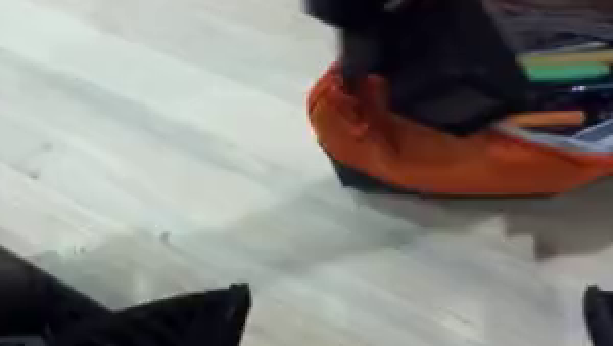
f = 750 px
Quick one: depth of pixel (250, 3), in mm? 618 mm
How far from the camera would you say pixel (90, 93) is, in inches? 25.9 in
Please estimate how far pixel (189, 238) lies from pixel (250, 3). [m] 0.194 m
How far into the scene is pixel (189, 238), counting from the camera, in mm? 567 mm
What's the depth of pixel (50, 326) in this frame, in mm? 577 mm
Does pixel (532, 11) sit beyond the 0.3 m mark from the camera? yes
